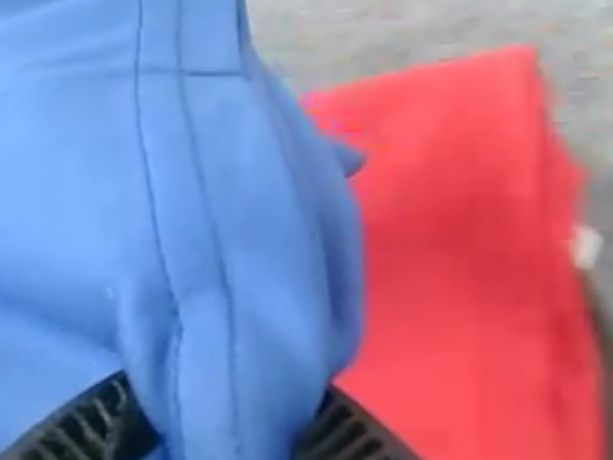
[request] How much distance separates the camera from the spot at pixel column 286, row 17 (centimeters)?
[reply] 35.1 cm
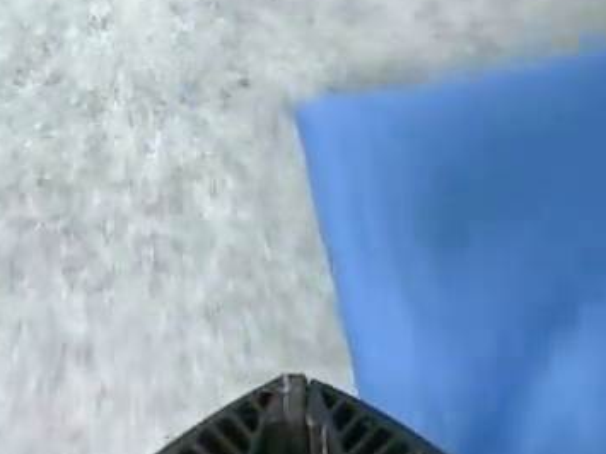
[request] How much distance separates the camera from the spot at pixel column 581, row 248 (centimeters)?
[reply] 15.3 cm
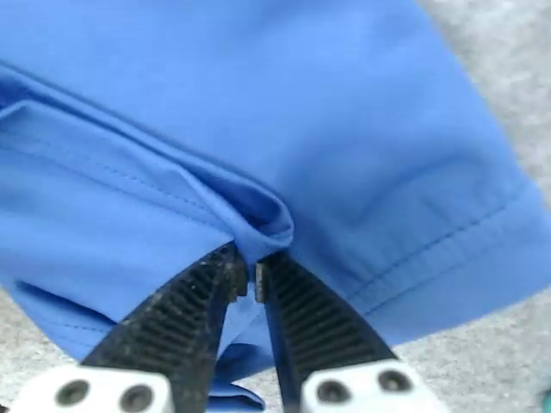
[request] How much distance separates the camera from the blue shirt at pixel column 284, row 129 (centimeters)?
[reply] 10.6 cm
